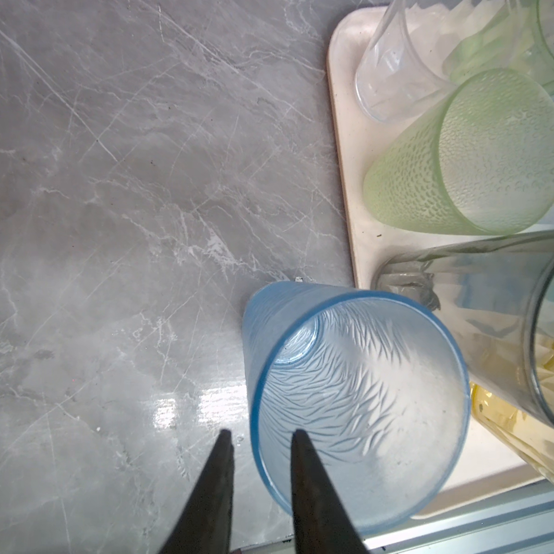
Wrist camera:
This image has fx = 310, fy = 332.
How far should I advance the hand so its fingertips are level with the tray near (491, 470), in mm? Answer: 112 mm
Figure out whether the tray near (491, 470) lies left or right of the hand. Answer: right
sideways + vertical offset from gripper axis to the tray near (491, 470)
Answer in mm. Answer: 209 mm right, then 189 mm down
